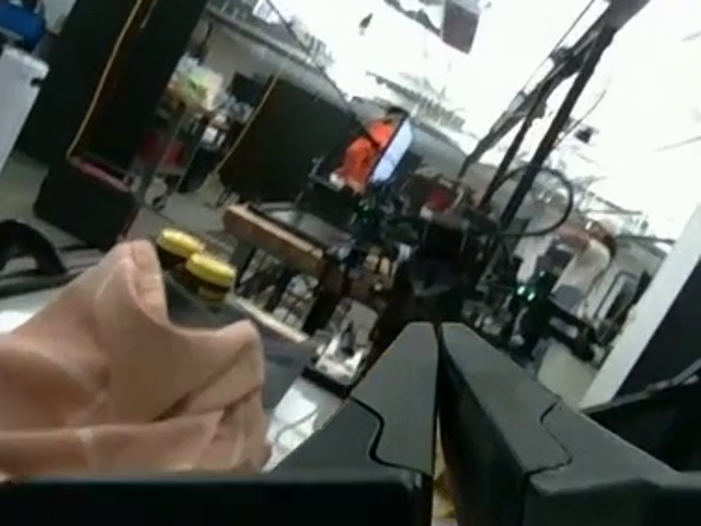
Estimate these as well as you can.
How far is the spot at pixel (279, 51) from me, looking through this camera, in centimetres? Approximately 488.3 centimetres.
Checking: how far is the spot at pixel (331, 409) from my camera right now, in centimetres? I'd estimate 72.7 centimetres.
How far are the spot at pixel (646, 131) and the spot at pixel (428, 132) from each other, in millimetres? About 1674 millimetres apart.
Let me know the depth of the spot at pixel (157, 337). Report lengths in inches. 14.4 inches.
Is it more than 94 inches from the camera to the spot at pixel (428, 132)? Yes
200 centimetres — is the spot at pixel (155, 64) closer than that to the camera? No
